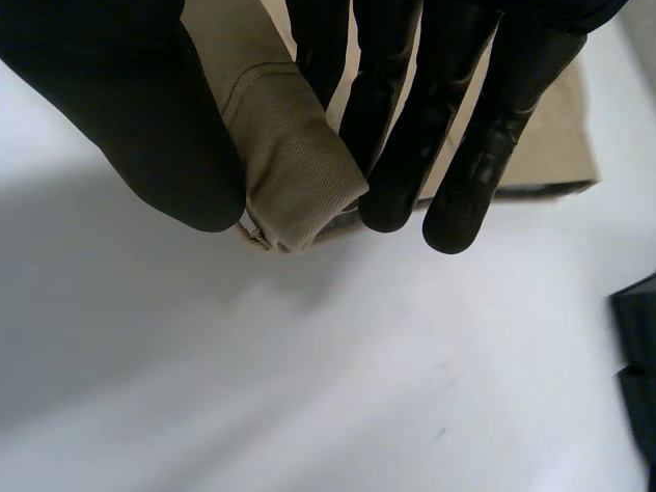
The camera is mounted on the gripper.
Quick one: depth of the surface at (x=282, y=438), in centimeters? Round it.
17

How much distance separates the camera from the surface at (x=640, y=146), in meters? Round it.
0.49

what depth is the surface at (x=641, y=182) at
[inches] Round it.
18

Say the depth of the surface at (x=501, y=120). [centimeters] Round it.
12

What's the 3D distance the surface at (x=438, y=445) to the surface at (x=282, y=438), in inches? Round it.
4

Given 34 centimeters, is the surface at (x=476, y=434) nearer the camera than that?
yes

